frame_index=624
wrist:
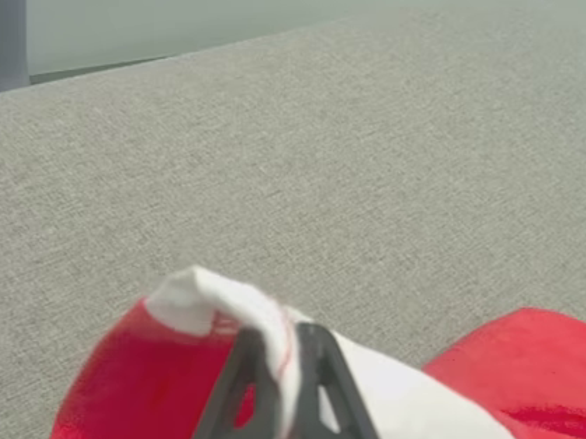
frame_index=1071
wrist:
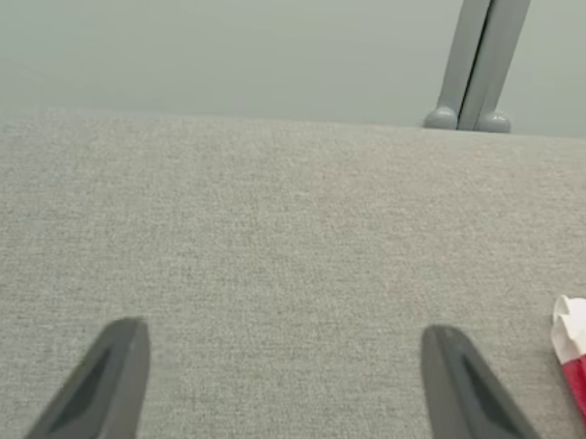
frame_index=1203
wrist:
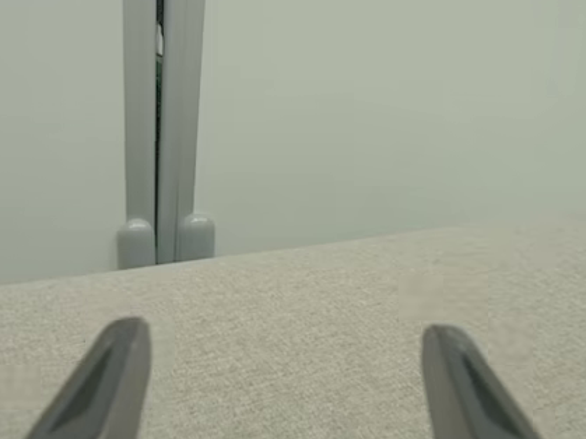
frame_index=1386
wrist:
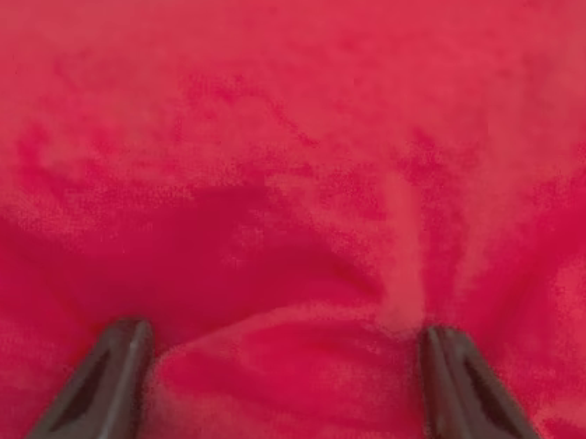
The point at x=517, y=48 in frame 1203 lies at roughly 0.856 m from the camera.
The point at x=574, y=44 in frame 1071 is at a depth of 0.823 m.
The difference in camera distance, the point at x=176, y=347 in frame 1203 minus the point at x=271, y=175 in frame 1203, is -0.481 m.
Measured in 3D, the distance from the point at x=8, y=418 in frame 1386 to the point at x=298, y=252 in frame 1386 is 0.052 m.
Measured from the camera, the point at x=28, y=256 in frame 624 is 0.275 m away.
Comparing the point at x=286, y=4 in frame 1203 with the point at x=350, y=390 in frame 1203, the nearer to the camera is the point at x=350, y=390 in frame 1203.
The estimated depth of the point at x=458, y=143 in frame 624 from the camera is 0.435 m.
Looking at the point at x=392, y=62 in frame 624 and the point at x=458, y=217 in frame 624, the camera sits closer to the point at x=458, y=217 in frame 624.
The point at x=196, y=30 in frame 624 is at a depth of 0.854 m.
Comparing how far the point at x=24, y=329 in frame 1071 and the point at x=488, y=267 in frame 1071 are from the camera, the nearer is the point at x=24, y=329 in frame 1071.
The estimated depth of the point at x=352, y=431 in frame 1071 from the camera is 0.238 m.
